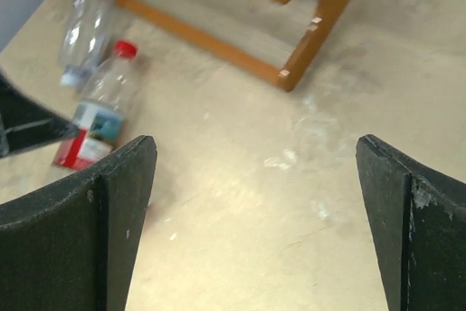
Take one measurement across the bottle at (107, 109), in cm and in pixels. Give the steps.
Actual size ≈ 6.3 cm
Endpoints: (82, 99), (126, 117)
Size in pixels = √((126 − 82)² + (117 − 99)²) = 48 px
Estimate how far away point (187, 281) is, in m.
0.451
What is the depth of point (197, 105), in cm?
53.5
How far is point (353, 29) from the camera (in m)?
0.514
